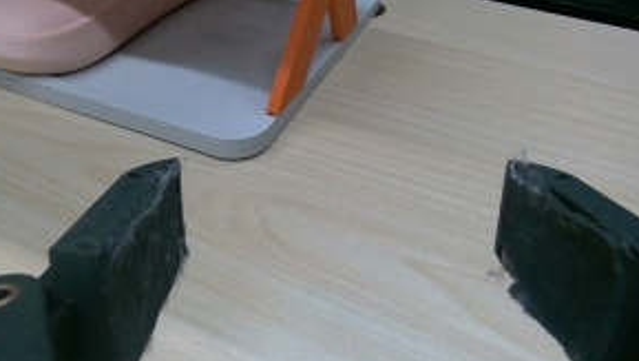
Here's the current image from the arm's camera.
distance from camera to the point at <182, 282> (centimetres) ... 19.1
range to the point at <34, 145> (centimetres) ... 24.3
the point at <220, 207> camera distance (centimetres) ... 22.4
